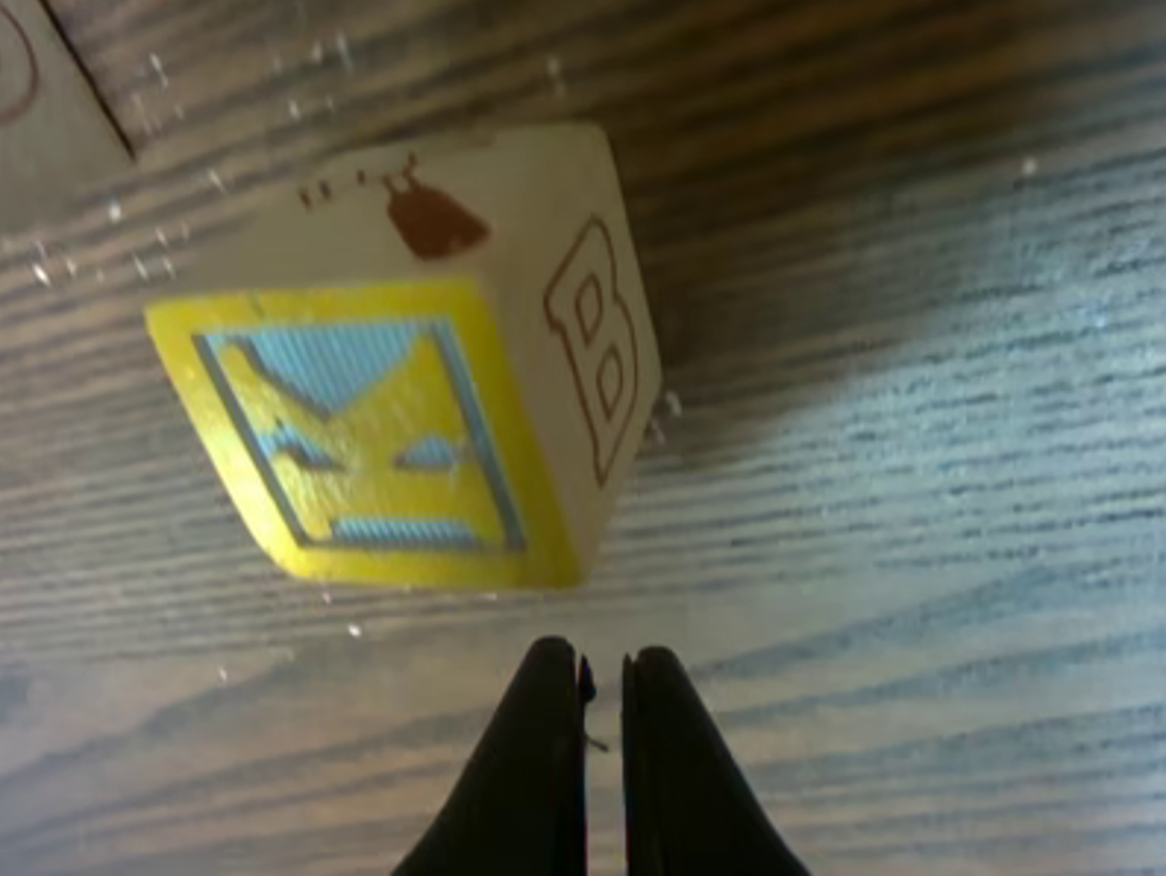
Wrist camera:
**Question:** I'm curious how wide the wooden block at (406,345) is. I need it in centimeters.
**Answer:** Around 4.2 centimetres, I'd say.

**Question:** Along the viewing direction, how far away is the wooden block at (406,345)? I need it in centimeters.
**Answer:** Roughly 6.9 centimetres from the viewpoint.

